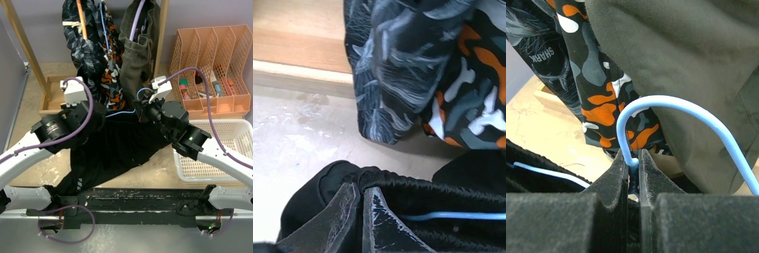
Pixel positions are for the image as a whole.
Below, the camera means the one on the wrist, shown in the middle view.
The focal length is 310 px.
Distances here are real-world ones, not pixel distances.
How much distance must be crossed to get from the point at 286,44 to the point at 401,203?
1.332 feet

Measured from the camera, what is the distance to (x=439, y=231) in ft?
0.571

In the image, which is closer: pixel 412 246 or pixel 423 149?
pixel 412 246

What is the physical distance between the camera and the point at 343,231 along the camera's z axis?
0.085 m

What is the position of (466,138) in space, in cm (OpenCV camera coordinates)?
(6.8, 1.0, 24.1)

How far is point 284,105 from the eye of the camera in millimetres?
464

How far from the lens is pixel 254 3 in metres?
0.509

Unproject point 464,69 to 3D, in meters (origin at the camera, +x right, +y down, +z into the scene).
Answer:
(0.074, -0.049, 0.269)

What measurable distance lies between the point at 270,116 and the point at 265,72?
0.221ft

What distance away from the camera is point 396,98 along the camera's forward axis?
269 millimetres

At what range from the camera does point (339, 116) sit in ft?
1.526

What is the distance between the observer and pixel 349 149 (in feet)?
1.480

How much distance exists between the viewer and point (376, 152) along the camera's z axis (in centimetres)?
45.2

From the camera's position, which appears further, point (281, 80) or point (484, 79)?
point (281, 80)

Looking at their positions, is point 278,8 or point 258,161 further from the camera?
point 278,8

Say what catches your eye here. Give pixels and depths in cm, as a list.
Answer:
- black waistband (472, 204): 17.1 cm

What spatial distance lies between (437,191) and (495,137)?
0.305ft

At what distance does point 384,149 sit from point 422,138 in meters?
0.060
